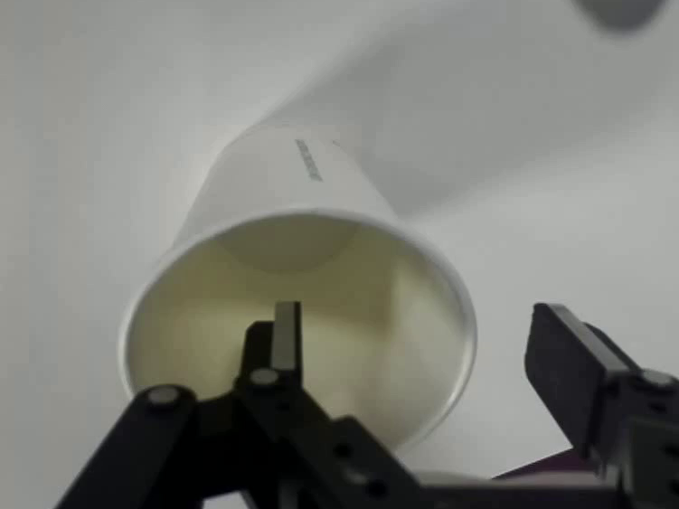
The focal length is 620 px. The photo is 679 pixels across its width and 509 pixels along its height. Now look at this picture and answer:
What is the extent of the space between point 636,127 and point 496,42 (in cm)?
5.9

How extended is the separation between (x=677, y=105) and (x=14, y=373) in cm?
26.0

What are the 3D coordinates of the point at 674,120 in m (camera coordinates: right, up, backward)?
(0.112, 0.045, -0.216)

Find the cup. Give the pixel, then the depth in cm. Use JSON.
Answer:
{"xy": [349, 299], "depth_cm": 20.0}

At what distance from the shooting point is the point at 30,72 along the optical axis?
0.183 meters

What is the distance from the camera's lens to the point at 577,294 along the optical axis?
0.247m

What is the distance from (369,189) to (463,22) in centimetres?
6.8

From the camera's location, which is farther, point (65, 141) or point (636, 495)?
point (65, 141)

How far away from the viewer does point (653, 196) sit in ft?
0.755

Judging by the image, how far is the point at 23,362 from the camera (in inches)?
9.25

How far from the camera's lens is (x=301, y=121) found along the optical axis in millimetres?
201

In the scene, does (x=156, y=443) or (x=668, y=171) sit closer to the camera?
(x=156, y=443)

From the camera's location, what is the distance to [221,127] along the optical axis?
199mm

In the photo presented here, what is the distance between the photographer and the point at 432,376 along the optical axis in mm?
152

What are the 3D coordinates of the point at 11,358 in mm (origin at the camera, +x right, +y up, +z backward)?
(-129, -41, -233)

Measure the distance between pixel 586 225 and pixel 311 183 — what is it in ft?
0.443

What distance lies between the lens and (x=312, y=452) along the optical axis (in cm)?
9.2

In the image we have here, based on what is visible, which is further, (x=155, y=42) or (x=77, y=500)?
(x=155, y=42)
